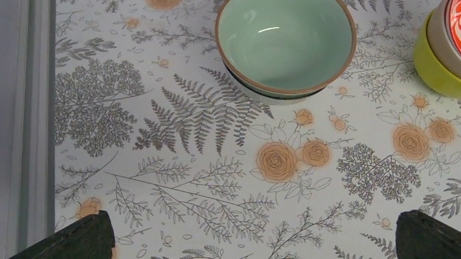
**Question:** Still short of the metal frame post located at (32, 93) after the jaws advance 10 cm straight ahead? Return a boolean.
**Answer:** true

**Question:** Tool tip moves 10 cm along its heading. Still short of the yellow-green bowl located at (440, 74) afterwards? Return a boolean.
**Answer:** true

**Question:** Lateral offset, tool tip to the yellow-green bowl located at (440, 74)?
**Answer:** Around 19.1 cm to the right.

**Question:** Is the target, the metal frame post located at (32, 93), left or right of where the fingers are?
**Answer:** My answer: left.

